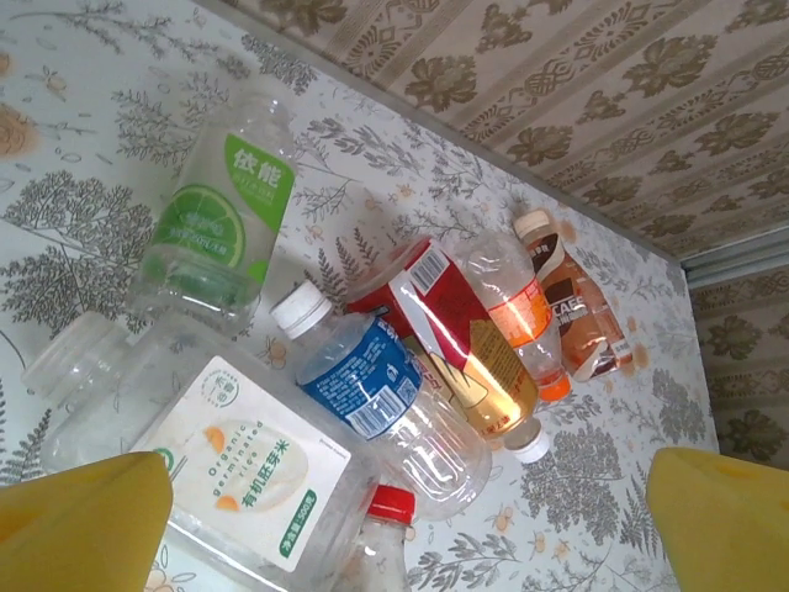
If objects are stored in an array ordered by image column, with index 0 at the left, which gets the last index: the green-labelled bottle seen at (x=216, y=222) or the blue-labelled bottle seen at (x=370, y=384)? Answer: The blue-labelled bottle
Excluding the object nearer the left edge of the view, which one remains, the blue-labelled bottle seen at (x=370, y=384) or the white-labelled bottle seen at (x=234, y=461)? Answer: The blue-labelled bottle
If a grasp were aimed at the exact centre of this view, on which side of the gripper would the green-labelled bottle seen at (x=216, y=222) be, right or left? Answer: Left
